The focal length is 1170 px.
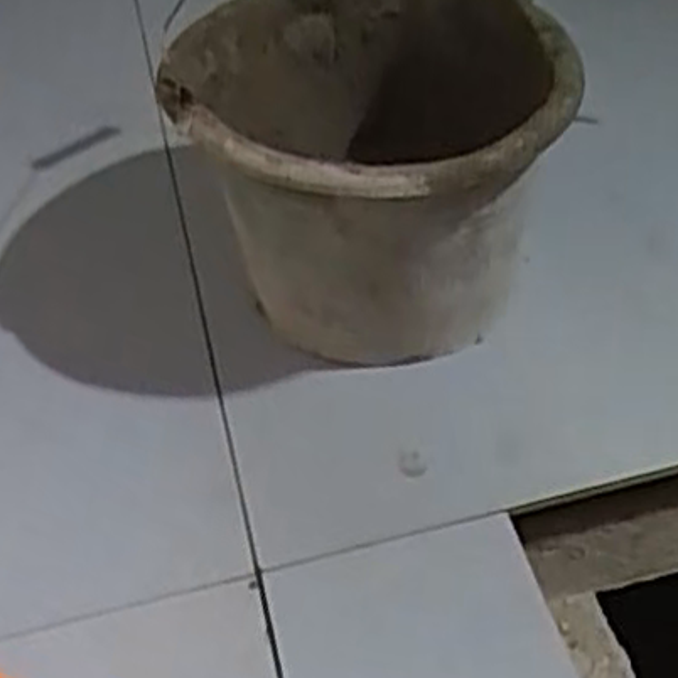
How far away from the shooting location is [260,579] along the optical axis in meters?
0.690

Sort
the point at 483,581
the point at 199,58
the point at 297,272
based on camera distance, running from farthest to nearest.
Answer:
1. the point at 199,58
2. the point at 297,272
3. the point at 483,581

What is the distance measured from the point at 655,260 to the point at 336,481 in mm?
361

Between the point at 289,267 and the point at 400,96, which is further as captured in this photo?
the point at 400,96

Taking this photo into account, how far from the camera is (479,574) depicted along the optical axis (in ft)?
2.260

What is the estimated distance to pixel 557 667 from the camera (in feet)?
2.045

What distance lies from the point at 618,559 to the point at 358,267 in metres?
0.268

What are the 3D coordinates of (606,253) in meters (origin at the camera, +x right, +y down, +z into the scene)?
(0.218, -0.069, 0.948)

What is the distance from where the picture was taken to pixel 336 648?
2.192 ft

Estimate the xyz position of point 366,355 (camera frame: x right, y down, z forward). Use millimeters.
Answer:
(20, 11, 823)

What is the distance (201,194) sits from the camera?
1.052 meters

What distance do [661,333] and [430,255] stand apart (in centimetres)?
35.1

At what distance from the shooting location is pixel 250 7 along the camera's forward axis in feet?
2.894

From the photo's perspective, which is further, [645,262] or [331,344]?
[645,262]

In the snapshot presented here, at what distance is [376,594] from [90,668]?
0.549 ft

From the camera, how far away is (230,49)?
91.9cm

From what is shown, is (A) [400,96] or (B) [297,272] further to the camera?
(A) [400,96]

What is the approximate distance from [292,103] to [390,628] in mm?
464

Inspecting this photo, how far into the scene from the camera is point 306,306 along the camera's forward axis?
31.32 inches

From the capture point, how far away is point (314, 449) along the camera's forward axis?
0.767 m

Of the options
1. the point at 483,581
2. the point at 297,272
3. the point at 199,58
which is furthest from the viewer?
the point at 199,58

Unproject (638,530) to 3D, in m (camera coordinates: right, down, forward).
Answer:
(0.198, 0.127, 0.774)

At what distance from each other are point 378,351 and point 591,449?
32.8 centimetres
